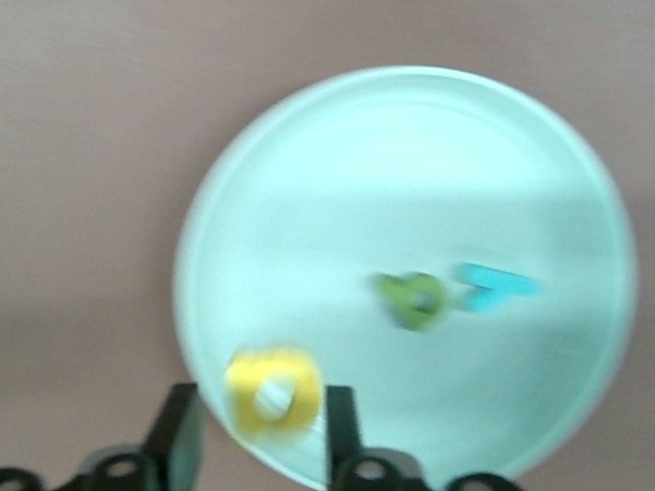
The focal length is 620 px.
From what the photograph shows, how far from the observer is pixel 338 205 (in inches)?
11.27

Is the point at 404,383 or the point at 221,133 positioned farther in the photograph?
the point at 404,383

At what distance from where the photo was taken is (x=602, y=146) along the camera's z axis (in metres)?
0.294

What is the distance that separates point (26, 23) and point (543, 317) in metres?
0.274

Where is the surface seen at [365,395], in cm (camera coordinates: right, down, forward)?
(1.8, 7.2, 30.8)

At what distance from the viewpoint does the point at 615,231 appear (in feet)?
0.905

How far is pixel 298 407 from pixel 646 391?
0.242 metres

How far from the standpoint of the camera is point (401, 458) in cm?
18.2

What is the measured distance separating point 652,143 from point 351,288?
0.159 metres

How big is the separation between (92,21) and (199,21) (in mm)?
48

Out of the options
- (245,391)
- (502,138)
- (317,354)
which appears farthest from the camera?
(317,354)

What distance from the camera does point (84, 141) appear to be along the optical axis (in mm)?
275

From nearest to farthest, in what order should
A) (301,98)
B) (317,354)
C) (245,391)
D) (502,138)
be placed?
(245,391) → (301,98) → (502,138) → (317,354)

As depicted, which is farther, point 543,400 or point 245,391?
point 543,400

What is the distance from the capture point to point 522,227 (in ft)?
0.963

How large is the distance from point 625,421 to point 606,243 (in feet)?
0.343

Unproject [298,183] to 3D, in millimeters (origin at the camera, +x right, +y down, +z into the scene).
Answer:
(-13, -29, 281)

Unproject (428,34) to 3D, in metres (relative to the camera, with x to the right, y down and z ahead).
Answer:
(0.046, -0.096, 0.277)

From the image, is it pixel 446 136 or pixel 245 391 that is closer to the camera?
pixel 245 391

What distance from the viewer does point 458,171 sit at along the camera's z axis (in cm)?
28.7

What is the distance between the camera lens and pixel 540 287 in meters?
0.300

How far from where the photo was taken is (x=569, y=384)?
0.978 ft

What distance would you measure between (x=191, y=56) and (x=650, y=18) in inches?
8.35
